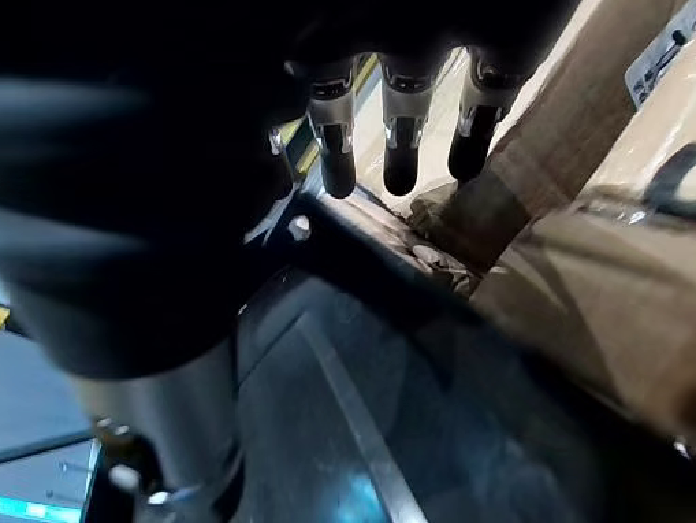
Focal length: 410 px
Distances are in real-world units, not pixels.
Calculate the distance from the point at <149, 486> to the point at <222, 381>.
2.6 centimeters.
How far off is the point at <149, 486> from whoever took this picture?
7.9 centimeters.
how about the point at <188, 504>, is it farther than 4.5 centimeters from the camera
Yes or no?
Yes.
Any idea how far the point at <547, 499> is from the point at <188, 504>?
8.0 centimeters.
